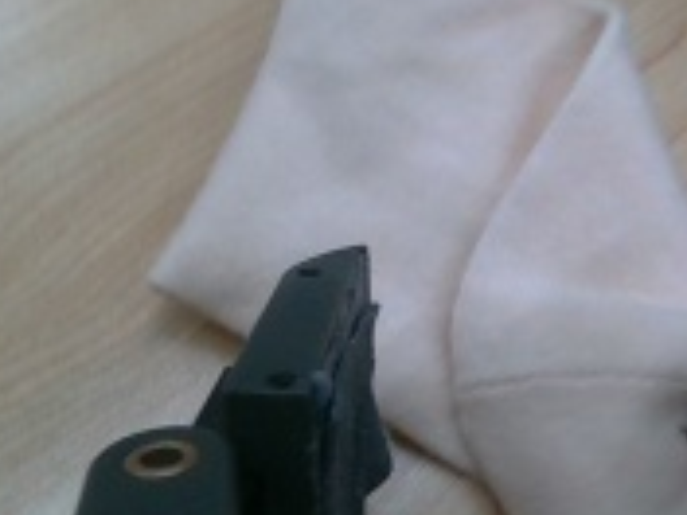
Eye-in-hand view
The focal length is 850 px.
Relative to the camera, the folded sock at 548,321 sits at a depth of 10.4 centimetres.
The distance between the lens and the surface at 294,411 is 6.8 centimetres.
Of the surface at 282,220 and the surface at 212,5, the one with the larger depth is the surface at 212,5.
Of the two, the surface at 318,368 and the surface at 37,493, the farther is the surface at 37,493.
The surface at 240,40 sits 16.5 centimetres from the camera.
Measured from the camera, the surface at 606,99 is 12.3 centimetres away.
